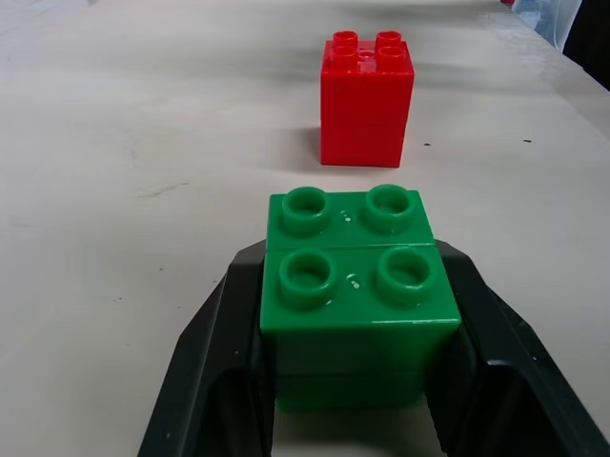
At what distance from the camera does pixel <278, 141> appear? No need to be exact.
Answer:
17 centimeters
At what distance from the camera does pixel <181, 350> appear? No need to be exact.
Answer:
6 centimeters
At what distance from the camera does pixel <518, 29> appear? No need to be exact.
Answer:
27 centimeters
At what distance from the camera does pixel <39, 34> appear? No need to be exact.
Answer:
29 centimeters
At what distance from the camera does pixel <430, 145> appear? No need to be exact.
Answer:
16 centimeters
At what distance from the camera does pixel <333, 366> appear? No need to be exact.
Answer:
7 centimeters
